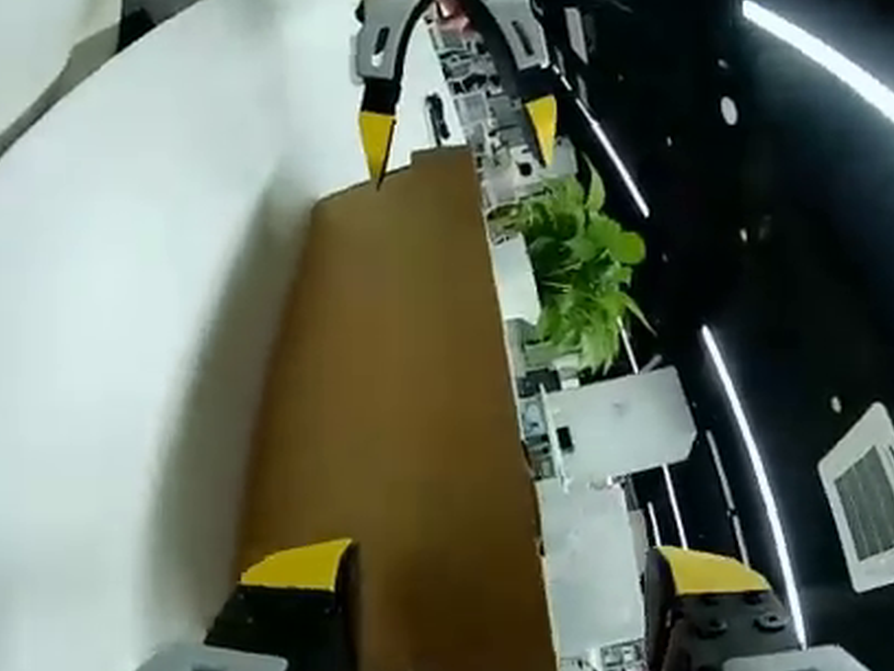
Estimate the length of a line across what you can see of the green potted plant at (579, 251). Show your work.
True size ~ 36.0 cm
Endpoints: (557, 180), (613, 360)
Size in the image = sqrt((613 - 557)**2 + (360 - 180)**2) = 189 px
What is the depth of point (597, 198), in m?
0.81
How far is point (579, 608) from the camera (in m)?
1.03
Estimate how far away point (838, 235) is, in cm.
207.0
